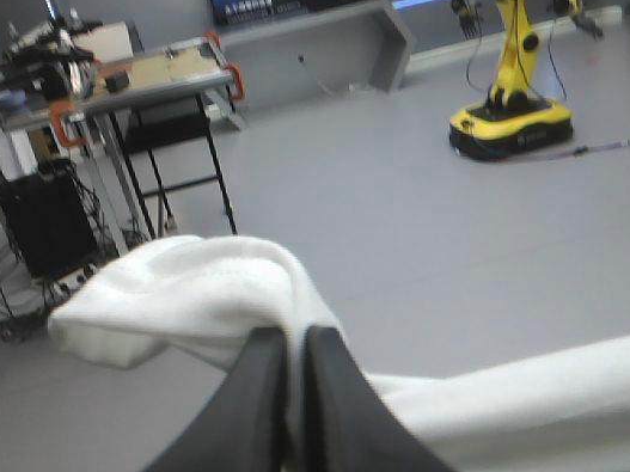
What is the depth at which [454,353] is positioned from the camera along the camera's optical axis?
2.378 m

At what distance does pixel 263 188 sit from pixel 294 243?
2.879ft

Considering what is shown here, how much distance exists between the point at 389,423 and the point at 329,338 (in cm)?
2.8

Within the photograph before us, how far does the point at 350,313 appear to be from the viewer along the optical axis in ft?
8.904

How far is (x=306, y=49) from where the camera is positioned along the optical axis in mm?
4976

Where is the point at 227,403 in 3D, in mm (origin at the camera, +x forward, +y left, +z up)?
(87, 13, -24)

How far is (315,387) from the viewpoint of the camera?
95 mm

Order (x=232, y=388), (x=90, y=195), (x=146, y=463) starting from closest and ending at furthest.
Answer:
(x=232, y=388) → (x=146, y=463) → (x=90, y=195)

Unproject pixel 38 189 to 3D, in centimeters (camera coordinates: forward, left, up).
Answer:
(310.7, 147.0, 24.9)

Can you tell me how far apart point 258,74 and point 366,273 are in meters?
2.659

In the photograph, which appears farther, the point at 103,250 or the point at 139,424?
the point at 103,250

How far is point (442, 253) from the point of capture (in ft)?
9.926

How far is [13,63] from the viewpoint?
271.3 centimetres

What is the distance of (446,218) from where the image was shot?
3.330m

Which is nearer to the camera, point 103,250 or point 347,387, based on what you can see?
point 347,387

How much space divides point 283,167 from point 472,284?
1991 mm

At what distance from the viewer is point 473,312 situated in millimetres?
2584

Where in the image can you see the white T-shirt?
(196, 289)
